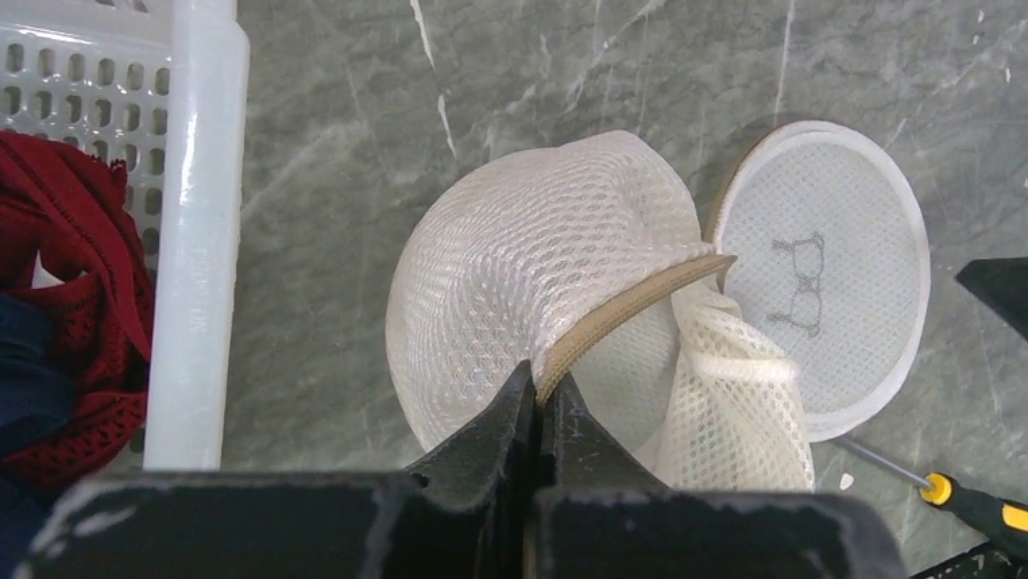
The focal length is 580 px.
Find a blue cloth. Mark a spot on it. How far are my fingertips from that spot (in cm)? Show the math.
Where the fingertips would meet: pixel (546, 374), depth ≈ 14.9 cm
Blue cloth: pixel (37, 389), depth ≈ 16.8 cm
Ahead = object depth − fingertip depth = 16.8 − 14.9 = 1.9 cm
Right of the fingertips ≈ -15.0 cm
Down from the fingertips ≈ 0.7 cm
Straight-line distance = √(ahead² + right² + down²) = √(1.9² + (-15.0)² + 0.7²) = 15.1 cm
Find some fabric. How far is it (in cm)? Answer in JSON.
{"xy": [65, 222], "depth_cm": 17.1}
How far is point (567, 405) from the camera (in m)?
0.109
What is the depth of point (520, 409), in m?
0.107
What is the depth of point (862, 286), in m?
0.326
